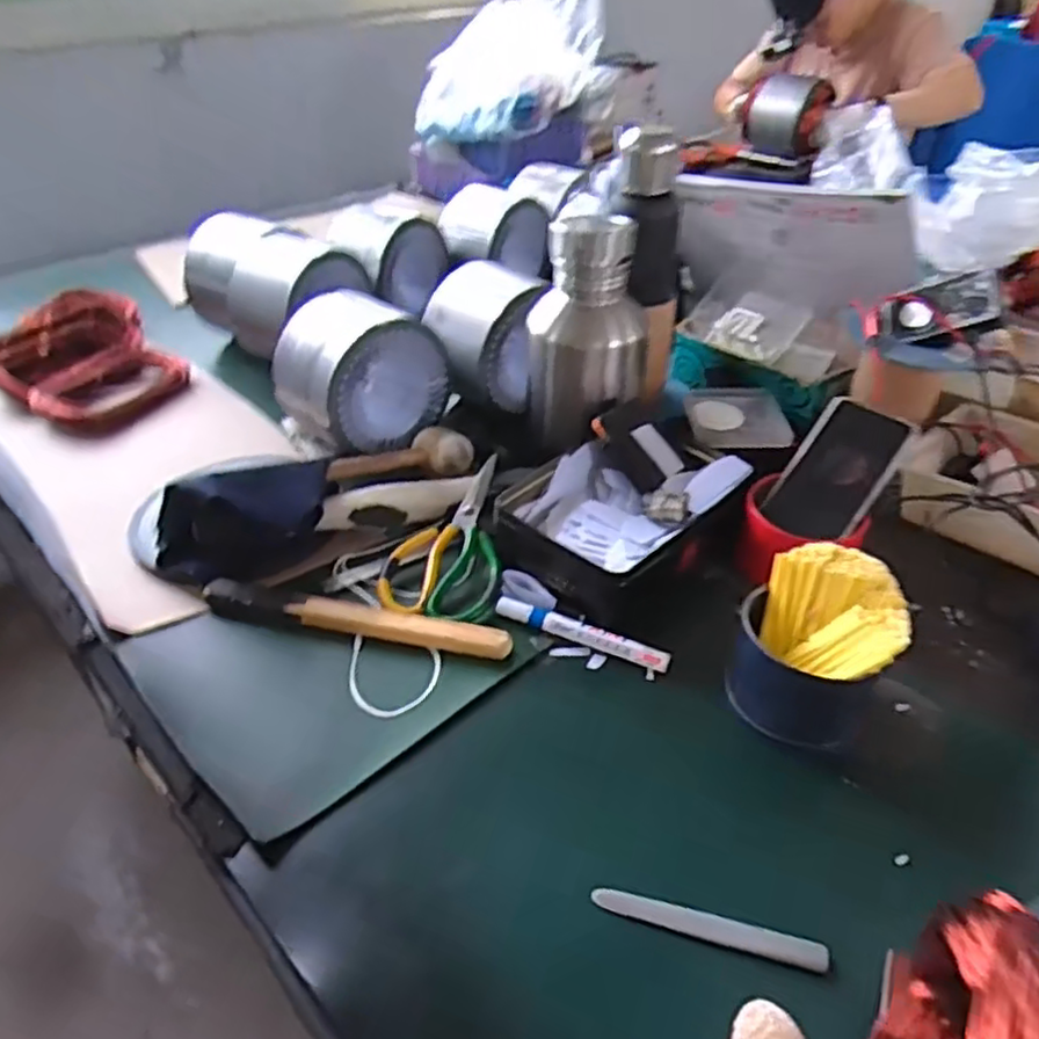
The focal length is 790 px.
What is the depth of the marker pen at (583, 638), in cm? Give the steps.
Opposite edges: (497, 602), (668, 667)
Actual size across the line of sight: about 14.4 cm
Apparent size = sqrt((668 - 497)^2 + (667 - 602)^2) = 183 px
Distance = focal length * actual size / apparent size = 790 * 14.4 / 183 = 62.2 cm
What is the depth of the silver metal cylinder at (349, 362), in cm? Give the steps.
Opposite edges: (270, 371), (449, 371)
Actual size across the line of sight: about 18.6 cm
Apparent size = 449 - 270 = 179 px
Distance = focal length * actual size / apparent size = 790 * 18.6 / 179 = 82.1 cm
